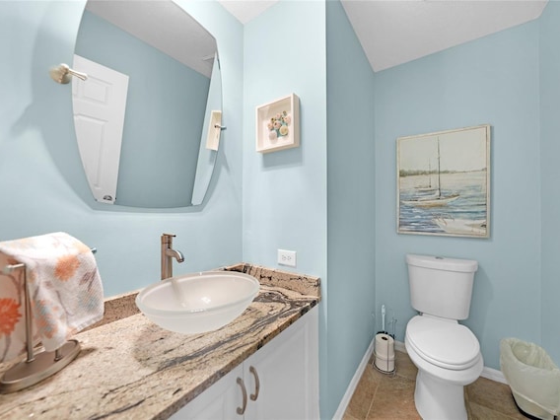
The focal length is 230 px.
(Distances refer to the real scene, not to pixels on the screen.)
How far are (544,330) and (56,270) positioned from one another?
7.98 ft

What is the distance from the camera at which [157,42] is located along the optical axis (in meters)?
1.08

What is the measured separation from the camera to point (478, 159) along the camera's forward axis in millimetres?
1589

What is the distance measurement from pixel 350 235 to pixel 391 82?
1470mm

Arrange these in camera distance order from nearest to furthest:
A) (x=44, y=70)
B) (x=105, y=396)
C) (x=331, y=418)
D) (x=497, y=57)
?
(x=105, y=396)
(x=44, y=70)
(x=331, y=418)
(x=497, y=57)

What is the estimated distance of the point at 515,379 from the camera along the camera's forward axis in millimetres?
1298

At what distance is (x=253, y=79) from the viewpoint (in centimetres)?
143

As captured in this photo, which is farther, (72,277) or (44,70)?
(44,70)

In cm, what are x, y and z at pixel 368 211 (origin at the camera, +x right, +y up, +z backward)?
(73, -1, -185)

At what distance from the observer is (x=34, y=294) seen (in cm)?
59

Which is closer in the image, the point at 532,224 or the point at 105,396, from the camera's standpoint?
the point at 105,396

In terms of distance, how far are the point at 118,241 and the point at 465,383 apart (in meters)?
1.77

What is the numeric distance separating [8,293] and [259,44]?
1563 mm

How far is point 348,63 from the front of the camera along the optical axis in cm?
145

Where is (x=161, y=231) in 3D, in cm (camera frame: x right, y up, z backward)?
(-55, -10, -109)

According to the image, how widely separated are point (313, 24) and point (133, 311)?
1.60 metres

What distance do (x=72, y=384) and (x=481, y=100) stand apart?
8.30ft

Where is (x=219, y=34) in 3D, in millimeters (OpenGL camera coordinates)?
(-343, 1011, -1334)

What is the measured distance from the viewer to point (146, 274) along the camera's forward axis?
3.36ft

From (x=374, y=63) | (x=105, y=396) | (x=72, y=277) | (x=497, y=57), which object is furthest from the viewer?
(x=374, y=63)

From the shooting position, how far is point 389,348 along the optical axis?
1.67 m

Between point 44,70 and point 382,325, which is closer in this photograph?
point 44,70

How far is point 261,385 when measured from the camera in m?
0.82
